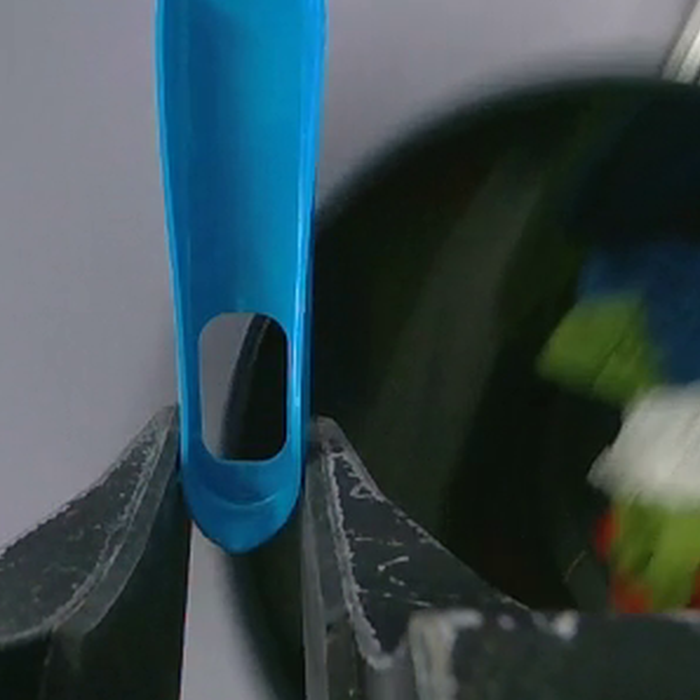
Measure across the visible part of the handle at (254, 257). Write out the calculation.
True size ≈ 1.7 cm
Opposite edges: (172, 255), (309, 259)
Size in the image = √((309 - 172)² + (259 - 255)²) = 137 px
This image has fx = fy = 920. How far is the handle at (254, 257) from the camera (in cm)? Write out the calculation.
Distance from the camera = focal length · true size / size in the image = 920 · 1.7 / 137 = 11.4 cm
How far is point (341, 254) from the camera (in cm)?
28.8
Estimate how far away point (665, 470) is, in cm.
40.2
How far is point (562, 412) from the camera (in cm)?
43.1
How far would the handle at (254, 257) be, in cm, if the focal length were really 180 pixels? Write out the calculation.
Distance from the camera = focal length · true size / size in the image = 180 · 1.7 / 137 = 2.2 cm
